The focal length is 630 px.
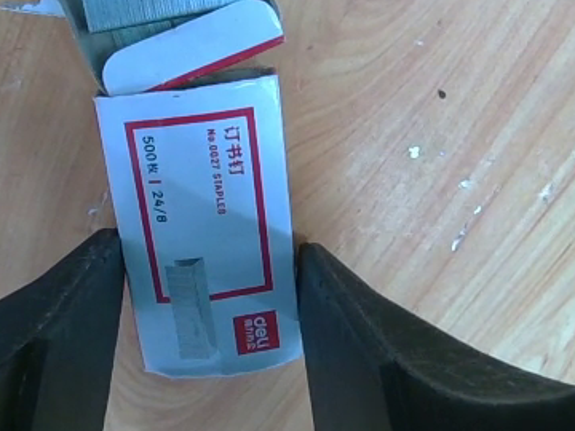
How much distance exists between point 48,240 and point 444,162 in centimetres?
9.6

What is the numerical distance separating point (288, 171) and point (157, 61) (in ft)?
0.12

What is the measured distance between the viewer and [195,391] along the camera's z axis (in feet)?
0.55

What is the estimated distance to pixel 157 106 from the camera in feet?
0.40

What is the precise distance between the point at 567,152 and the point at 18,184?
0.13 meters

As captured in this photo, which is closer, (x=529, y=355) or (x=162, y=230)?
(x=162, y=230)

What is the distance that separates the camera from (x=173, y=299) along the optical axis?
14.1cm

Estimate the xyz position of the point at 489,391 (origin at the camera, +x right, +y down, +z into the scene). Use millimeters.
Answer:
(20, 18, 67)

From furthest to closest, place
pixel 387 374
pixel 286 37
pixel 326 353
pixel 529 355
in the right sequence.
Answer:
pixel 529 355
pixel 286 37
pixel 326 353
pixel 387 374

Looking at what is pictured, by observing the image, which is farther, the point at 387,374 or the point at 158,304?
the point at 158,304

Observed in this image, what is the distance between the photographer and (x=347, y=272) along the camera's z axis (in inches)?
4.77

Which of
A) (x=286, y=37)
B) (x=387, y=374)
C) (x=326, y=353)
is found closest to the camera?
(x=387, y=374)

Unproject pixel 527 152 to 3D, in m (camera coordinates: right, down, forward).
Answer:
(0.055, -0.015, 0.149)

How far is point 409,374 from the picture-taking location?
0.243 ft

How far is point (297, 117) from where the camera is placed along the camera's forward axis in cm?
14.1

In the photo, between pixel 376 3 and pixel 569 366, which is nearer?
pixel 376 3

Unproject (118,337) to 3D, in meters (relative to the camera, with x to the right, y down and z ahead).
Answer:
(-0.044, 0.032, 0.160)

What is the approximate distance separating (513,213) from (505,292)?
21 mm

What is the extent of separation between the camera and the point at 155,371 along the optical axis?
0.488 feet

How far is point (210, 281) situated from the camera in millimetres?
140

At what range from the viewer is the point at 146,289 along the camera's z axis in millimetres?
139

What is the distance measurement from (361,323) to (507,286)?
8.0 cm
